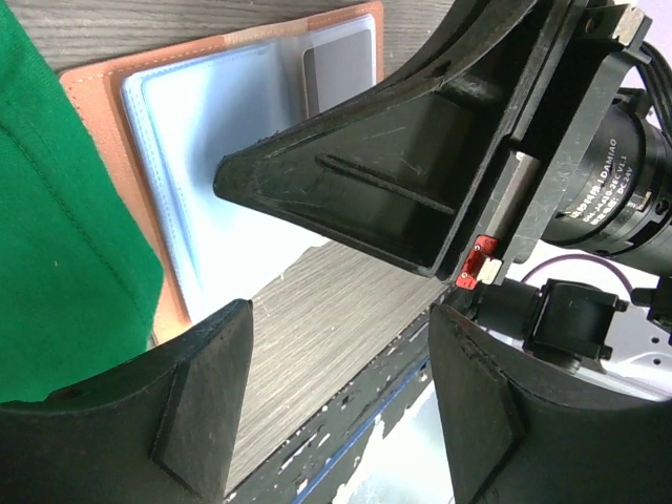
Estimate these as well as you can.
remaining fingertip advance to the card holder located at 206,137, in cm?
approx. 4.8 centimetres

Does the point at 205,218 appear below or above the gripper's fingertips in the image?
above

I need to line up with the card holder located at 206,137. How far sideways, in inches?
1.8 inches to the left

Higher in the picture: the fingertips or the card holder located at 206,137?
the card holder located at 206,137

